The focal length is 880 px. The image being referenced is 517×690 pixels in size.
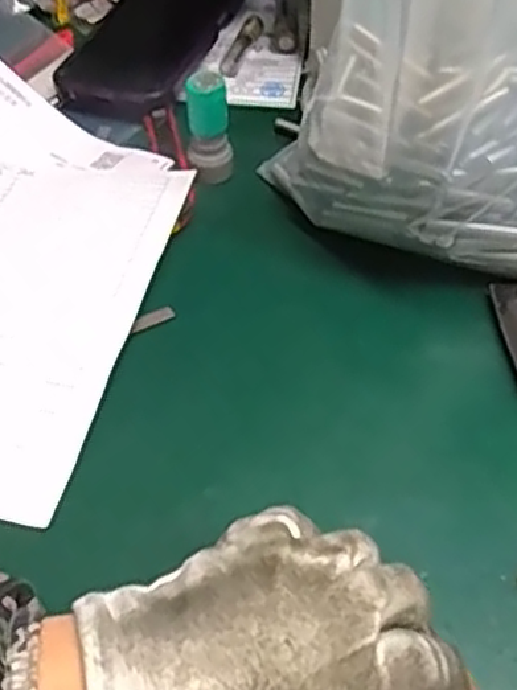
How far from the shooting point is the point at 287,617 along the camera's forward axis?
0.882 feet

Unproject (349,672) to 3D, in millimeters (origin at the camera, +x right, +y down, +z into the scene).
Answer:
(27, 95, 262)

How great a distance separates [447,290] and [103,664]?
26.8 centimetres

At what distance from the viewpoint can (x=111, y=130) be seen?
1.731 ft

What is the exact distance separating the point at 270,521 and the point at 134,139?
300 mm

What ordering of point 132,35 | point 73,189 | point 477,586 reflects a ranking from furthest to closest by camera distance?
point 132,35 > point 73,189 > point 477,586

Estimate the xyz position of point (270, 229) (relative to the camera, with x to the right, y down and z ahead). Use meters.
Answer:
(0.006, -0.063, 0.476)

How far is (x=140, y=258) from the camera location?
1.432ft

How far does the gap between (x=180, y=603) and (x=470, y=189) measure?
214 millimetres

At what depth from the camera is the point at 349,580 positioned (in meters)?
0.284

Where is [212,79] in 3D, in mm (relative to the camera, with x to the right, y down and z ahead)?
(-24, -138, 454)

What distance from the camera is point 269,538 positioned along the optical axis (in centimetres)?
30.1

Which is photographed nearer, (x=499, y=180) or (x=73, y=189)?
(x=499, y=180)

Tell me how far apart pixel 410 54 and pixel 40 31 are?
334mm

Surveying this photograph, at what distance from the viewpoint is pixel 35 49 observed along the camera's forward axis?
57.1 cm

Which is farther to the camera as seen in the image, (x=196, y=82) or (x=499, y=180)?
(x=196, y=82)

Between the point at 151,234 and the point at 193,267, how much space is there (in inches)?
1.08

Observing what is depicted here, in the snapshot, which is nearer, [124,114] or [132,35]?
[124,114]

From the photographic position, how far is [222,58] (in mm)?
569

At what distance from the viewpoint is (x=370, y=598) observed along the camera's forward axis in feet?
0.919

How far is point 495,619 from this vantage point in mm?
329

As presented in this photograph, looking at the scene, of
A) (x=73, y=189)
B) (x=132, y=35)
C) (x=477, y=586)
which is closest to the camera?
(x=477, y=586)

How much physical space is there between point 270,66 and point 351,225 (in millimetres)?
189
